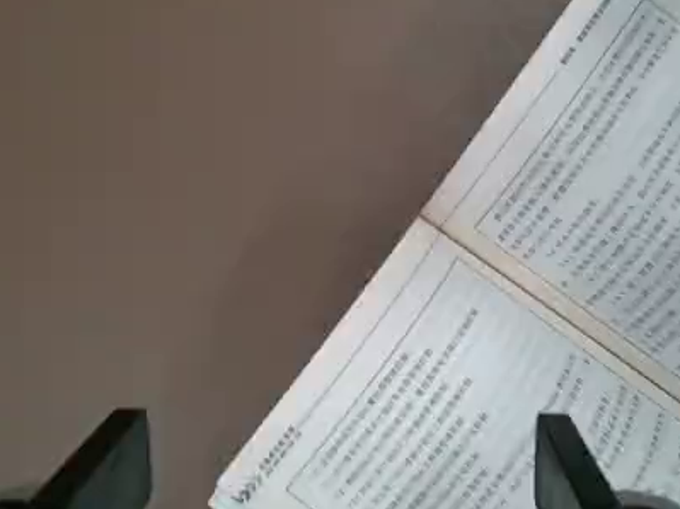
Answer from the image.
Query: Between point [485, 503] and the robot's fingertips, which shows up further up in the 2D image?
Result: The robot's fingertips.
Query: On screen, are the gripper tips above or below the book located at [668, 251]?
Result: Below.
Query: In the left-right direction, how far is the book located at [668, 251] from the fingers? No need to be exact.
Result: Right: 0.13 meters.
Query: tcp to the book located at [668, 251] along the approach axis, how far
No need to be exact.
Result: About 0.14 meters.
